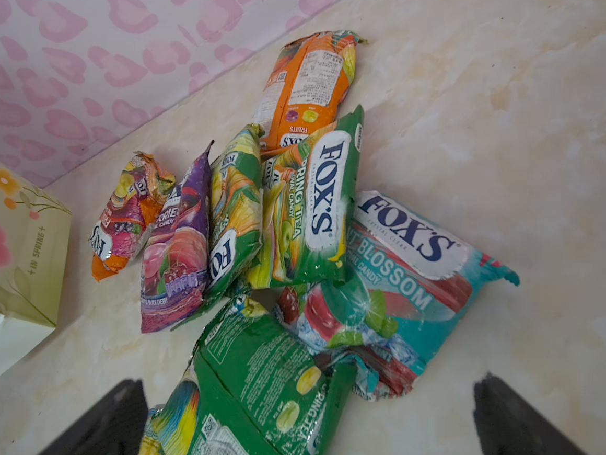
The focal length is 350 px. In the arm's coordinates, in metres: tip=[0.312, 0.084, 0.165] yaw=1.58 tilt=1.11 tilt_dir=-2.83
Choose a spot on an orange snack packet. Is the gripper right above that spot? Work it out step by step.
Orange snack packet: pixel (311, 78)
Spot straight below the gripper: (445, 420)
Offset right in the image ≈ -0.066 m
Offset up in the image ≈ 0.279 m
Image right, in the arm's axes = (cos(yaw), sin(yaw)) = (cos(1.58), sin(1.58)) = (-0.009, 1.000)
Image up, in the arm's axes = (-sin(yaw), cos(yaw)) = (-1.000, -0.009)
Move = offset right × image right + offset up × image up = -0.066 × (-0.009, 1.000) + 0.279 × (-1.000, -0.009) = (-0.278, -0.069) m
Target = tip + move = (0.312, 0.084) + (-0.278, -0.069) = (0.034, 0.015) m
Length of the move = √((-0.278)² + (-0.069)²) = 0.286 m
Lined up (within 0.02 m)? 0.286 ≥ 0.02, so no
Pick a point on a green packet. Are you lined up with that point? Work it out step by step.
Green packet: pixel (238, 435)
Spot straight below the gripper: (445, 420)
Offset right in the image ≈ -0.124 m
Offset up in the image ≈ -0.008 m
Image right, in the arm's axes = (cos(yaw), sin(yaw)) = (cos(1.58), sin(1.58)) = (-0.009, 1.000)
Image up, in the arm's axes = (-sin(yaw), cos(yaw)) = (-1.000, -0.009)
Move = offset right × image right + offset up × image up = -0.124 × (-0.009, 1.000) + (-0.008) × (-1.000, -0.009) = (0.009, -0.124) m
Target = tip + move = (0.312, 0.084) + (0.009, -0.124) = (0.321, -0.040) m
Length of the move = √(0.009² + (-0.124)²) = 0.124 m
Lined up (within 0.02 m)? 0.124 ≥ 0.02, so no
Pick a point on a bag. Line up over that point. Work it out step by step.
Bag: pixel (384, 318)
Spot straight below the gripper: (445, 420)
Offset right in the image ≈ -0.017 m
Offset up in the image ≈ 0.049 m
Image right, in the arm's axes = (cos(yaw), sin(yaw)) = (cos(1.58), sin(1.58)) = (-0.009, 1.000)
Image up, in the arm's axes = (-sin(yaw), cos(yaw)) = (-1.000, -0.009)
Move = offset right × image right + offset up × image up = -0.017 × (-0.009, 1.000) + 0.049 × (-1.000, -0.009) = (-0.049, -0.017) m
Target = tip + move = (0.312, 0.084) + (-0.049, -0.017) = (0.263, 0.067) m
Length of the move = √((-0.049)² + (-0.017)²) = 0.052 m
Lined up already (within 0.02 m)? 0.052 ≥ 0.02, so no
